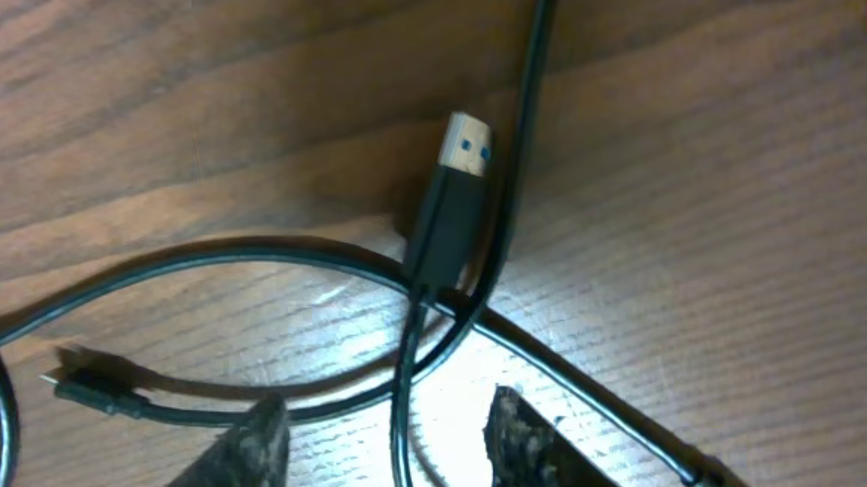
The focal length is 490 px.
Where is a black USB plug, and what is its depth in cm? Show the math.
Pixel: (442, 240)
Edges: (423, 298), (482, 122)
Apparent size = sqrt((482 - 423)^2 + (298 - 122)^2) = 186 px
Actual size ≈ 4.5 cm
Distance = focal length * actual size / apparent size = 490 * 4.5 / 186 = 11.9 cm
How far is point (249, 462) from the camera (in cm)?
7.1
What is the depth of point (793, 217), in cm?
11.6
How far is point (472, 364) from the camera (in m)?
0.134
